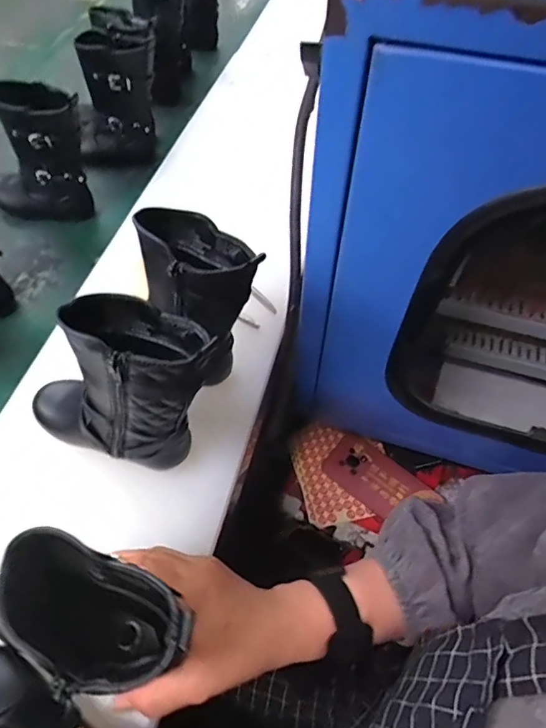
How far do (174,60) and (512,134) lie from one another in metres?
0.695

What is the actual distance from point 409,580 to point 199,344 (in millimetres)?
236

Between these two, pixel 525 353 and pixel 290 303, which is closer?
pixel 290 303

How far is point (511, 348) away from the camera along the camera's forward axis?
66.1 centimetres

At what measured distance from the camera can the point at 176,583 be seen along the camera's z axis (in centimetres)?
32.3

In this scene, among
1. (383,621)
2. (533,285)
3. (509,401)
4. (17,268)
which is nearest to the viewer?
(383,621)

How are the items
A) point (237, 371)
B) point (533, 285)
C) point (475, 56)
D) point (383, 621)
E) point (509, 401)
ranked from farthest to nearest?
1. point (509, 401)
2. point (533, 285)
3. point (237, 371)
4. point (383, 621)
5. point (475, 56)

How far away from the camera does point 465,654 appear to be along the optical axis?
10.55 inches

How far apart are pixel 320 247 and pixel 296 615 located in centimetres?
30.0

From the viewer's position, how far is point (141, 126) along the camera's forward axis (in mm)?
744

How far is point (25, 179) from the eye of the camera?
2.157ft

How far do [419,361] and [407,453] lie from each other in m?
0.137

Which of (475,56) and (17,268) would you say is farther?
(17,268)

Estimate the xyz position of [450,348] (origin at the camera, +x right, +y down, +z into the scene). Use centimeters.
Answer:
(24.2, -2.2, 66.3)

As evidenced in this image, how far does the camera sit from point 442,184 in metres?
0.429

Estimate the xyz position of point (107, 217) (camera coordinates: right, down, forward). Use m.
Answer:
(-0.249, -0.220, 0.725)

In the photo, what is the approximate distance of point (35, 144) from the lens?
586mm

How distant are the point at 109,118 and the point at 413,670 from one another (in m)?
0.776

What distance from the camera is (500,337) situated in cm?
66.1

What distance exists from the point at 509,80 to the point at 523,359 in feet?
1.431

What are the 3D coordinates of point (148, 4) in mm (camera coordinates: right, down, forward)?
(-197, -566, 759)

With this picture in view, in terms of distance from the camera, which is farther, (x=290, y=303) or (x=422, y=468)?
(x=422, y=468)

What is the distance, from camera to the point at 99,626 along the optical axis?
0.983 feet
